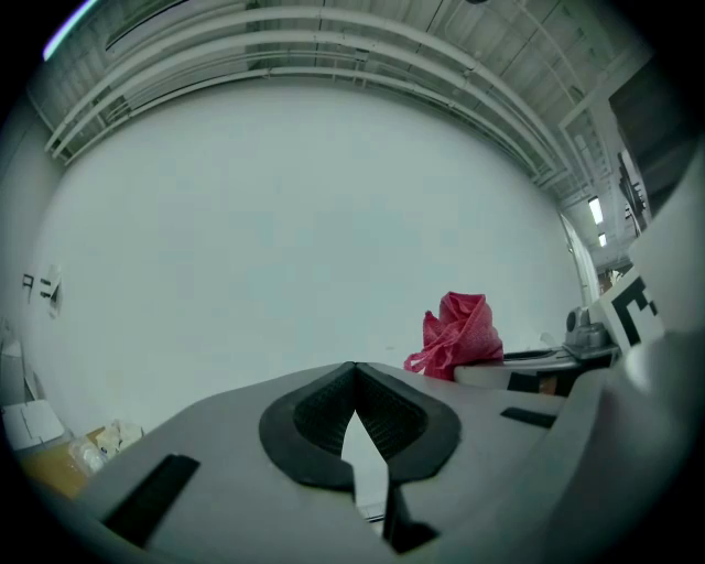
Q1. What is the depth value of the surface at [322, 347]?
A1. Maybe 14.6 in.

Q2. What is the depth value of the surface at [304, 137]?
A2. Maybe 21.3 in.

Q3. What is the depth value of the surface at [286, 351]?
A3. Maybe 13.8 in.

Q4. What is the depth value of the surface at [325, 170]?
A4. Maybe 20.1 in.

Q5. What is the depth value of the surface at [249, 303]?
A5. Maybe 14.2 in.

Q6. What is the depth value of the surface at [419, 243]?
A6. Maybe 20.1 in.

